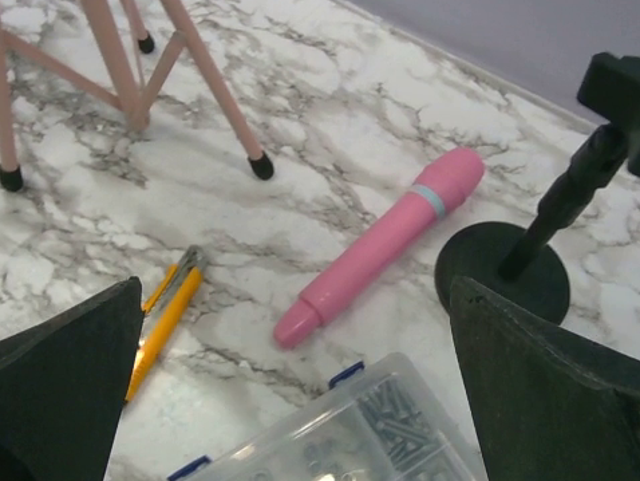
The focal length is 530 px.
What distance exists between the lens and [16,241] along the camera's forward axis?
445 millimetres

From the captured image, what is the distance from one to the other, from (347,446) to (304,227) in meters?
0.19

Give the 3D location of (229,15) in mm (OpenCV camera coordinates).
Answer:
(-105, -262, 600)

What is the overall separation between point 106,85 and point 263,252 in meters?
0.26

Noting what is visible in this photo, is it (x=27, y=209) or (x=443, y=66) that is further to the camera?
(x=443, y=66)

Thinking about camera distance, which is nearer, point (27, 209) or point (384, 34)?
point (27, 209)

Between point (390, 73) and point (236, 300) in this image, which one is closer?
point (236, 300)

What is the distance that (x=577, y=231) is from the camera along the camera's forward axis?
0.47m

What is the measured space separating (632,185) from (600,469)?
0.51 meters

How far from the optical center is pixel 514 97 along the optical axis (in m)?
0.55

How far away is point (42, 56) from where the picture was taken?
15.73 inches

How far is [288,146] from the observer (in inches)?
19.97

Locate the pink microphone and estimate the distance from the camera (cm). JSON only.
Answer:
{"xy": [384, 245], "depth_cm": 42.0}

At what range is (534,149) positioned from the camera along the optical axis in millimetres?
517

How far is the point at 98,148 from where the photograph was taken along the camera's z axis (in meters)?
0.50

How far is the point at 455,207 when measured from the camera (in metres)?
0.45

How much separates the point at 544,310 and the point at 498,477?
33.2cm

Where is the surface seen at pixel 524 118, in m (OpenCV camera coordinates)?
(0.211, -0.126, 0.537)
